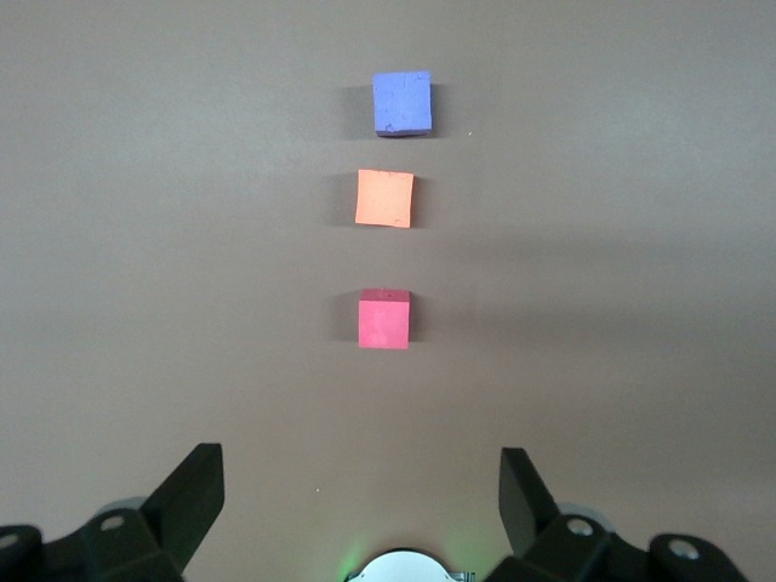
TCP to the purple-blue cube seen at (403, 93) along tool axis = 360 millimeters
fingertips → the orange block = 400 millimeters
the pinkish-red cube seen at (383, 308) vertical alignment error from the gripper axis, hand camera = Up 13 millimeters
